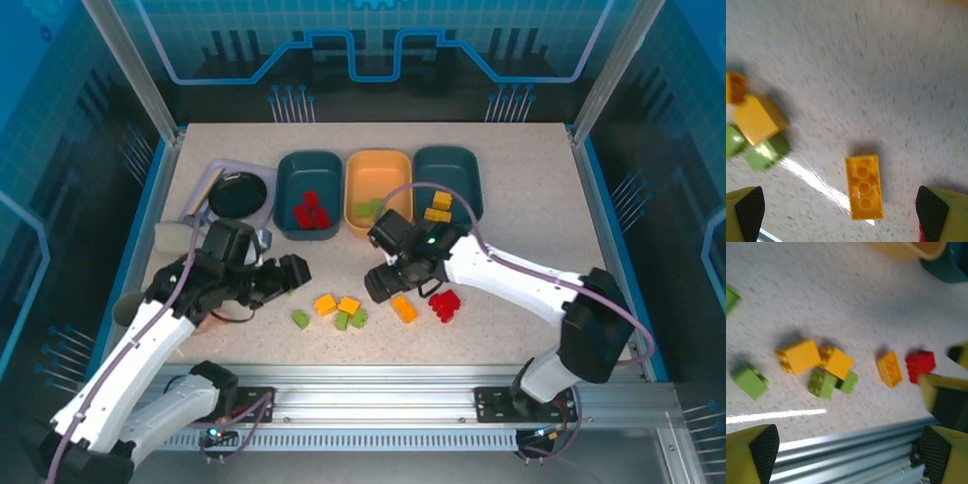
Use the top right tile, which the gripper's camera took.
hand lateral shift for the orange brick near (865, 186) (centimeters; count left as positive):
-2.5
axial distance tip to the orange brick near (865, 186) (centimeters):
7.5
